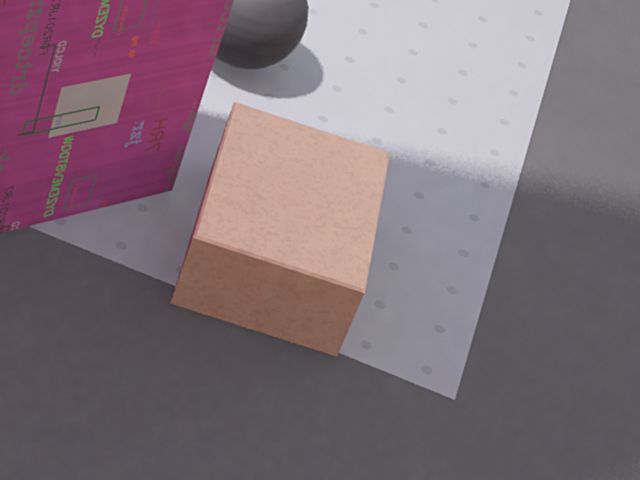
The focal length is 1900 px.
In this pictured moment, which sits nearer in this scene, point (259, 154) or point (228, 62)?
point (259, 154)

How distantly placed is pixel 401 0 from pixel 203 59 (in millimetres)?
177

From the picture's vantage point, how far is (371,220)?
22.58 inches

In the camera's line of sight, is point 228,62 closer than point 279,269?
No

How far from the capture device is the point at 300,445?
53.7cm

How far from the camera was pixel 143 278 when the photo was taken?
56.8cm

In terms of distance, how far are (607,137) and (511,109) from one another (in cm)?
3.8

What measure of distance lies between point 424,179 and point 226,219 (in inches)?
4.37

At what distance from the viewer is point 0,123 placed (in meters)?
0.53

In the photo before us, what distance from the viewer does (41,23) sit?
510mm

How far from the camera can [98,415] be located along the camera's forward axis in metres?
0.52

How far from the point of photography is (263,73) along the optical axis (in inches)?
26.07

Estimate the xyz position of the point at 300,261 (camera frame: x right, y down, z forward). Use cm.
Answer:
(-0.6, 0.6, 55.0)

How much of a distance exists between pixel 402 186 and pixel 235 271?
10.5 centimetres

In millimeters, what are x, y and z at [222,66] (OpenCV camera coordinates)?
(-34, -60, 658)

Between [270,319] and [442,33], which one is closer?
[270,319]

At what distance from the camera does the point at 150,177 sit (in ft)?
1.93
